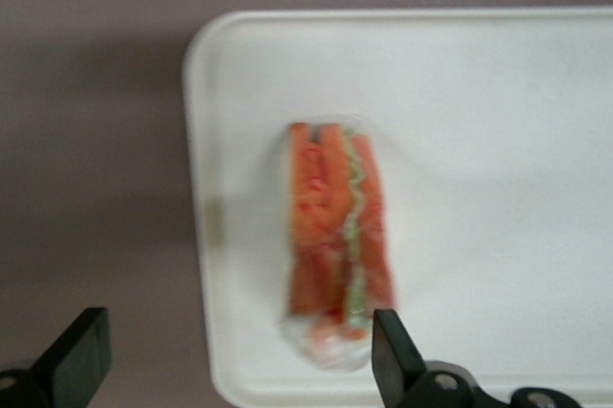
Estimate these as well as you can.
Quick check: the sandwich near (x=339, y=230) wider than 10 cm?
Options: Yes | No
No
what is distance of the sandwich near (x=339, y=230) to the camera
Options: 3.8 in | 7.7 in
7.7 in
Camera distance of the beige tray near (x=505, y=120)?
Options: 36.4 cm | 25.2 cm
25.2 cm
